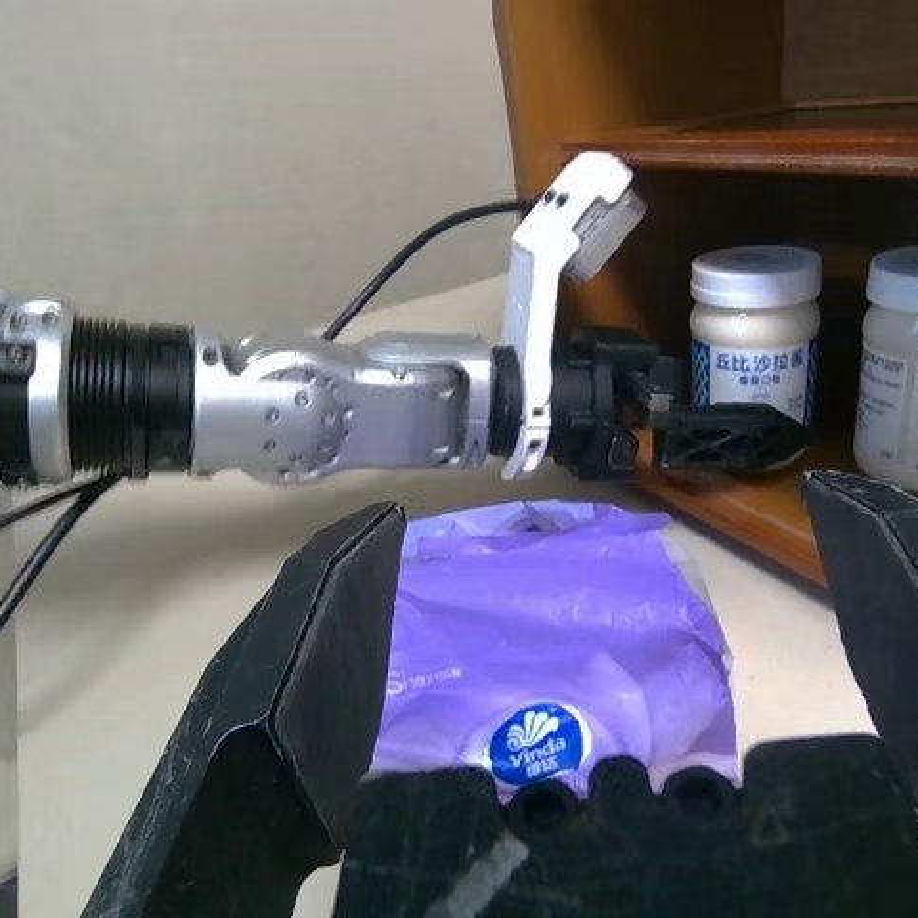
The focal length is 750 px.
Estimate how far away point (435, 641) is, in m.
0.199
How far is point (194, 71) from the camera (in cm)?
82.6
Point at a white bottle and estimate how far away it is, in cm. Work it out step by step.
Location: (754, 320)
Opposite edges: (751, 400), (758, 245)
Size in pixels = sqrt((758 - 751)^2 + (400 - 245)^2) = 155 px
True size: about 6.9 cm
Depth = focal length * true size / size in pixels = 750 * 6.9 / 155 = 33.4 cm
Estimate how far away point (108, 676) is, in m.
0.261
